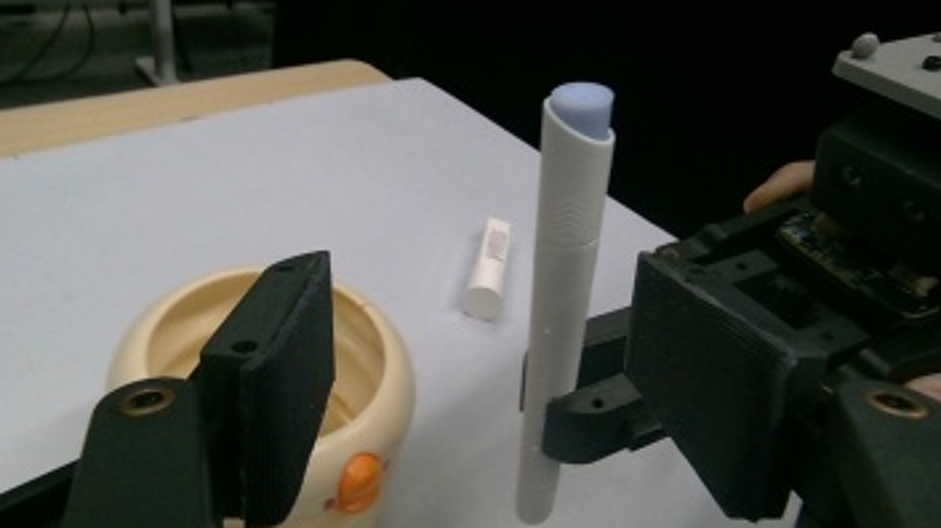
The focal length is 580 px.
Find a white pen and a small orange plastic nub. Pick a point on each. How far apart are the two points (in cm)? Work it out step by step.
White pen: at (577, 137), depth ≈ 10.0 cm
Small orange plastic nub: at (358, 494), depth ≈ 17.8 cm
Difference in the image plane ≈ 10.2 cm
Depth difference = 17.8 - 10.0 = 7.8 cm
Distance = √(difference in the image plane² + depth difference²) = √(10.2² + 7.8²) = 12.8 cm
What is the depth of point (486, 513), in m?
0.278
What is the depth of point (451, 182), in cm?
49.0
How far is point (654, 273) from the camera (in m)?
0.095
